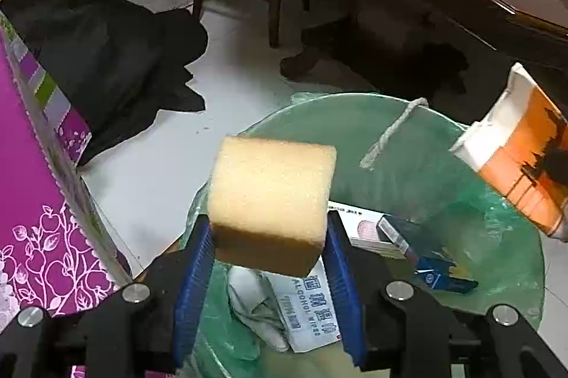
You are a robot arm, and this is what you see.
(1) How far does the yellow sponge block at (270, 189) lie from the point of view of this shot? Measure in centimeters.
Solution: 11.4 cm
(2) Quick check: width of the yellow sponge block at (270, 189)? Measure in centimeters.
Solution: 3.8 cm
